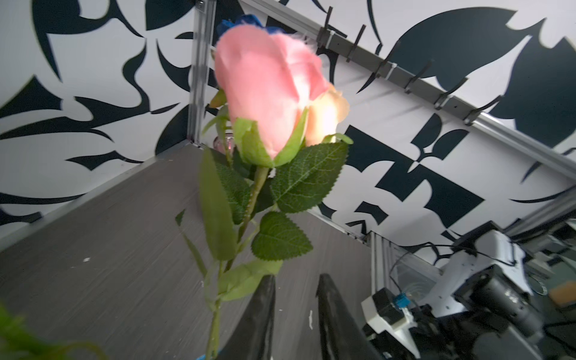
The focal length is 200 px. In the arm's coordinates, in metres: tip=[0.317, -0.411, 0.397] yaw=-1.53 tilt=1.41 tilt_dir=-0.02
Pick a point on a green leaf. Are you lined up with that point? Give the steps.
Green leaf: at (304, 179)
Going straight down, the gripper lands: below the picture
Error right in the picture ~ 0.000 m
Error up in the picture ~ 0.052 m
Picture right, in the arm's axes = (cos(yaw), sin(yaw)) = (cos(-1.53), sin(-1.53)) = (0.041, -0.999)
Picture up, in the arm's axes = (-sin(yaw), cos(yaw)) = (0.999, 0.041)
Move = error right * picture right + error up * picture up = 0.000 * (0.041, -0.999) + 0.052 * (0.999, 0.041) = (0.052, 0.002) m
Target = tip + move = (0.317, -0.411) + (0.052, 0.002) = (0.369, -0.409) m
Distance to move = sqrt(0.052**2 + 0.002**2) = 0.052 m
Lined up (within 0.02 m)? 0.052 >= 0.02, so no
